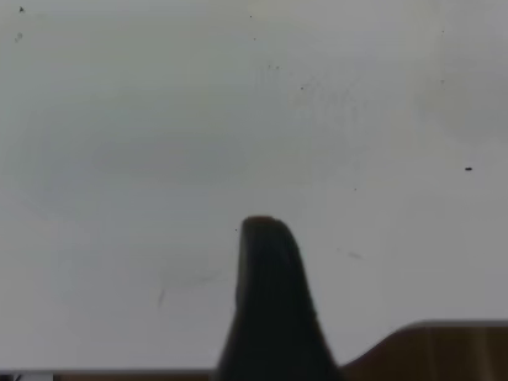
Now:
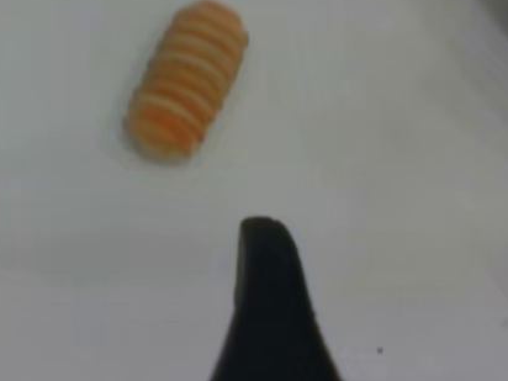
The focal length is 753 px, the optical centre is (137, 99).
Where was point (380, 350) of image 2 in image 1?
[470, 168]
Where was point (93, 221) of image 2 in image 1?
[167, 39]
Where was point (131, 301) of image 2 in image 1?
[207, 117]
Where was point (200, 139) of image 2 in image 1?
out of view
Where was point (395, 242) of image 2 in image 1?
[493, 60]
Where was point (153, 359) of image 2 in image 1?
[230, 173]
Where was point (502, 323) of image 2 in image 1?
out of view
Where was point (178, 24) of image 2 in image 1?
out of view
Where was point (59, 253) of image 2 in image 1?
[134, 70]
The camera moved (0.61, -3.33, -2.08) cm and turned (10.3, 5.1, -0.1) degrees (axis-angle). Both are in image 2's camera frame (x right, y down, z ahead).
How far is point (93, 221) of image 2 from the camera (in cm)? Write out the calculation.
In image 1: (167, 39)
Lens distortion: small
With the camera's turn undone = (167, 39) rotated by (-10.3, -5.1, 0.1) degrees = (100, 175)
Disparity in y = 175 - 221 = -46 px
Pixels from centre = 175 - 99 = 76 px
Depth = (focal length * move down - pixels from centre * move ahead) / disparity = (753 * (-3.33) - 76 * (-2.08)) / (-46) = (-2507.49 - (-158.08)) / (-46) = -2349.41 / (-46) = 51.1 cm
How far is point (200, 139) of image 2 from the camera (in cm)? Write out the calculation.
In image 1: out of view, so can't triangulate
Depth ≈ 53.5 cm
